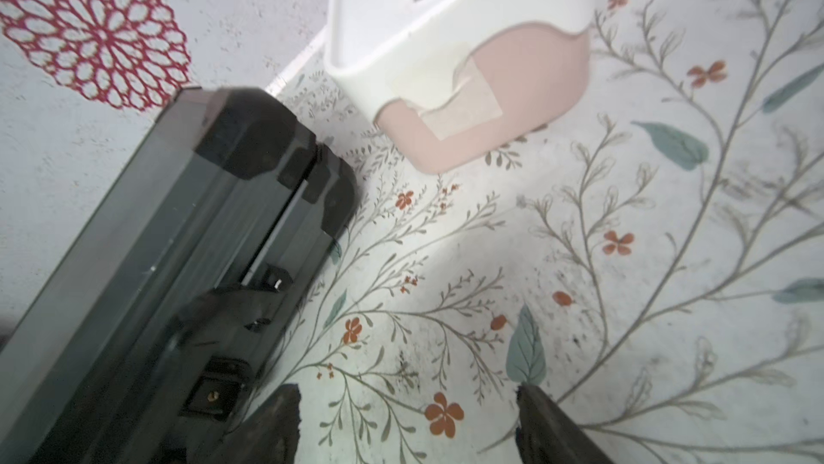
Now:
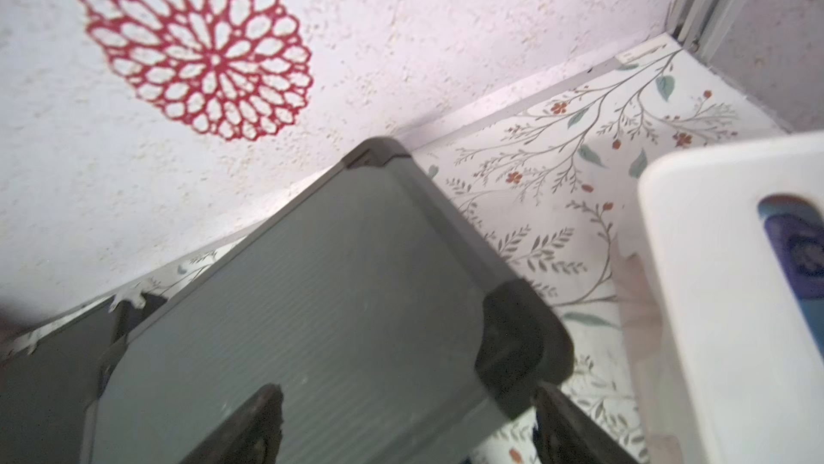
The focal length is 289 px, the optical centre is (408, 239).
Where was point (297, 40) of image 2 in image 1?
[157, 1]
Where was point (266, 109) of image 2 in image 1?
[160, 72]
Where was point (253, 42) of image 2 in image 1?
[124, 11]
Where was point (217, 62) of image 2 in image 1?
[105, 36]
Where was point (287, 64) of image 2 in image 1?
[159, 25]
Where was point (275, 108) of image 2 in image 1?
[166, 69]
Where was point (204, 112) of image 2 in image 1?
[112, 86]
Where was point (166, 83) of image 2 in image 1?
[74, 66]
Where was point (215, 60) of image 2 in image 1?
[102, 35]
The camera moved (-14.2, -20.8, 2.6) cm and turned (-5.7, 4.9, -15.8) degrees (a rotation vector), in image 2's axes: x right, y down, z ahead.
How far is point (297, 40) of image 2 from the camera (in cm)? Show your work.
Match in image 1: (157, 1)
Lens distortion: small, but non-square pixels can throw off triangulation
Estimated depth ≈ 27.1 cm
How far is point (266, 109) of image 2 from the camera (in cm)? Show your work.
Match in image 1: (160, 72)
Lens distortion: small, but non-square pixels can throw off triangulation
Estimated depth ≈ 31.5 cm
